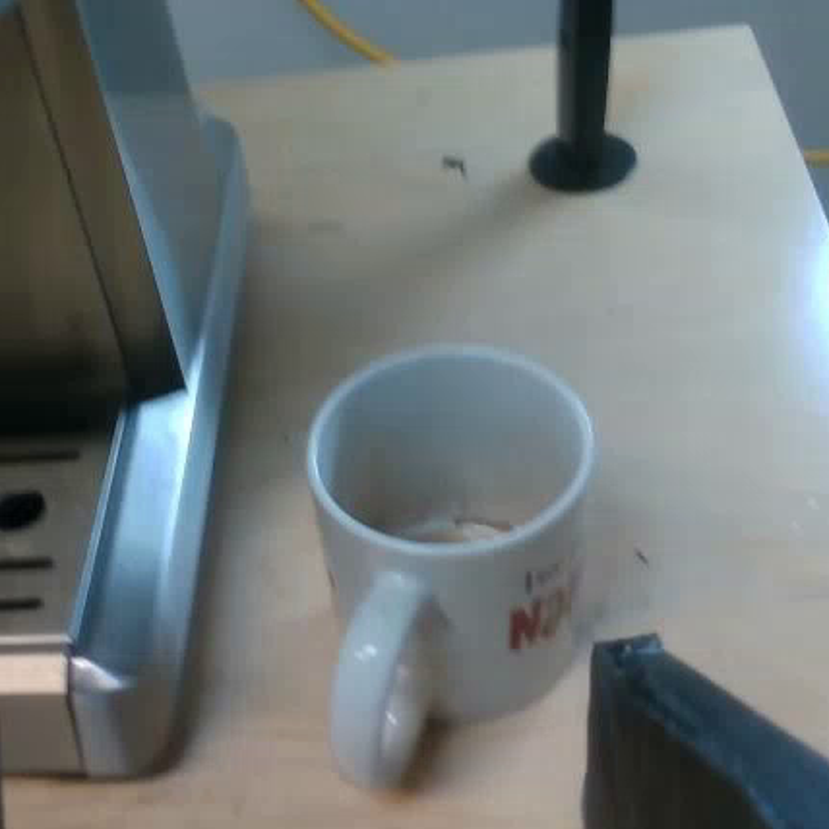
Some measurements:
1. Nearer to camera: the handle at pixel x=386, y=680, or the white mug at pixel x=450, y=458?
The handle.
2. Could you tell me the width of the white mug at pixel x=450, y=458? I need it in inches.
2.8in.
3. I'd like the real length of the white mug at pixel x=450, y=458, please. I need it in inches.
4.6in.
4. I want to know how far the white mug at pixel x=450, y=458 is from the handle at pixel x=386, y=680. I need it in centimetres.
10.6cm.
